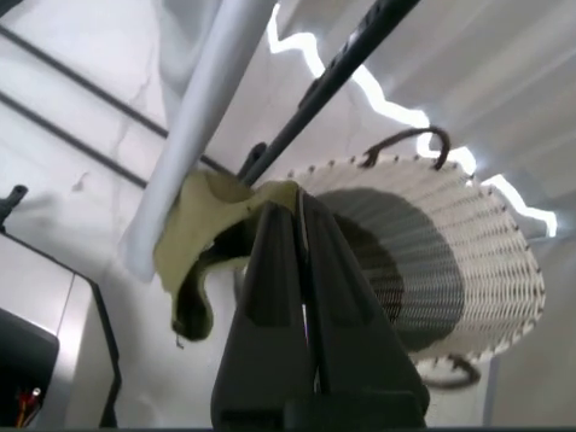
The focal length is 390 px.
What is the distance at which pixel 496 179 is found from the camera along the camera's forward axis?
4.264 ft

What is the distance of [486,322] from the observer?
27.64 inches

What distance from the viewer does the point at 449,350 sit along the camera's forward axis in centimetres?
63.4

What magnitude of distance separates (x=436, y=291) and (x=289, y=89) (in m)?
0.675

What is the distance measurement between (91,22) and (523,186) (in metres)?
1.372

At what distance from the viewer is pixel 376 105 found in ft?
4.125

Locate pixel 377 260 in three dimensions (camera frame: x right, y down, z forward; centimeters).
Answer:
(20.6, 10.3, 93.0)

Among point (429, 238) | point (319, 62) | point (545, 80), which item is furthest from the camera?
point (319, 62)

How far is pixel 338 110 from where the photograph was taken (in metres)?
1.197

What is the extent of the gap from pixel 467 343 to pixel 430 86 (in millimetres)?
810

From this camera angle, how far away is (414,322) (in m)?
0.835

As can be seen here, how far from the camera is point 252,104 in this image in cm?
107.0

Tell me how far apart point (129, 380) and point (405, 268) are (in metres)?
0.635

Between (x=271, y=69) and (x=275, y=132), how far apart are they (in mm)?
202

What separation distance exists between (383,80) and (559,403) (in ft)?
3.195

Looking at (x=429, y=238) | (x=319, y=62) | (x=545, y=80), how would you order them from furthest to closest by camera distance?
1. (x=319, y=62)
2. (x=545, y=80)
3. (x=429, y=238)

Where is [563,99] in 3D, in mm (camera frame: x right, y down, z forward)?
(684, -291, 1014)

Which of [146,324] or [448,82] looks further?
[448,82]

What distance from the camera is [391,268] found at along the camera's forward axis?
91.8 centimetres

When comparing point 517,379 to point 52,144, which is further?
point 517,379

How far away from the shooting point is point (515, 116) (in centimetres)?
110.5

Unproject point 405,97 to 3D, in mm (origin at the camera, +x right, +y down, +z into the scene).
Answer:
(360, -369, 1237)

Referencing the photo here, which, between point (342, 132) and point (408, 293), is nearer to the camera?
point (408, 293)
